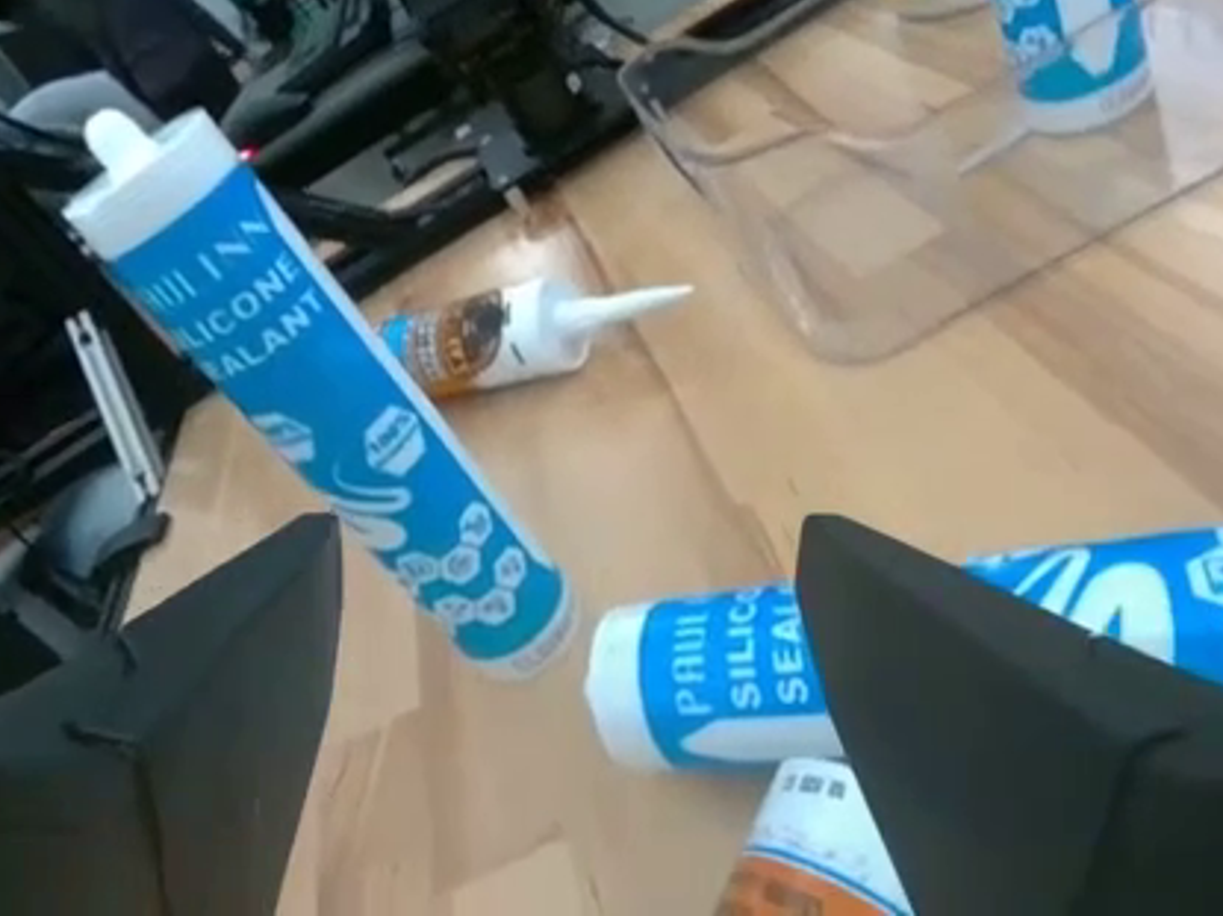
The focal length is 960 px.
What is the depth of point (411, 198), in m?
0.82
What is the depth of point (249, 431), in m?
0.65
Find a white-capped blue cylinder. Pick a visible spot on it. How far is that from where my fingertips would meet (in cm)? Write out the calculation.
Where the fingertips would meet: at (580, 558), depth ~ 10.9 cm
White-capped blue cylinder: at (216, 266), depth ~ 25.6 cm
Forward = object depth - fingertip depth = 25.6 - 10.9 = 14.7 cm
Right of the fingertips ~ -8.3 cm
Down from the fingertips ~ -5.3 cm
Total distance = sqrt(forward**2 + right**2 + down**2) = sqrt(14.7**2 + (-8.3)**2 + (-5.3)**2) = 17.7 cm
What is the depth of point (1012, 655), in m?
0.07
